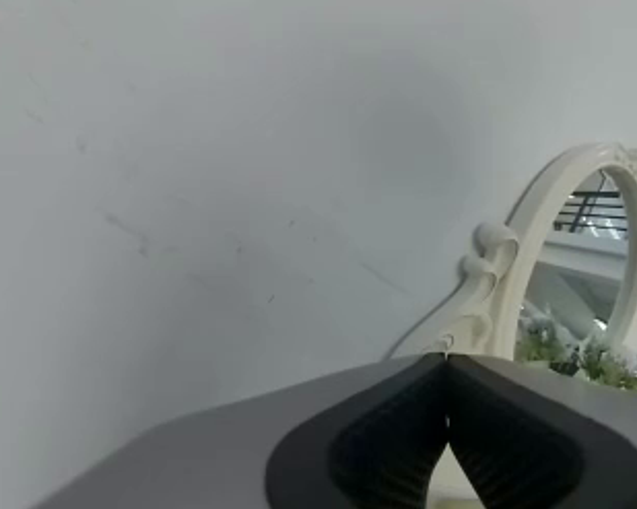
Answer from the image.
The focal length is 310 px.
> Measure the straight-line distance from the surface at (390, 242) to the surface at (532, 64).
426 mm
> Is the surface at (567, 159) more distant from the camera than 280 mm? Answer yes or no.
yes
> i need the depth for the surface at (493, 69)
393 mm
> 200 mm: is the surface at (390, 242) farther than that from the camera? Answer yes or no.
yes
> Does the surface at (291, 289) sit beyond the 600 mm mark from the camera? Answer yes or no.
no
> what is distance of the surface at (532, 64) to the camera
402 mm
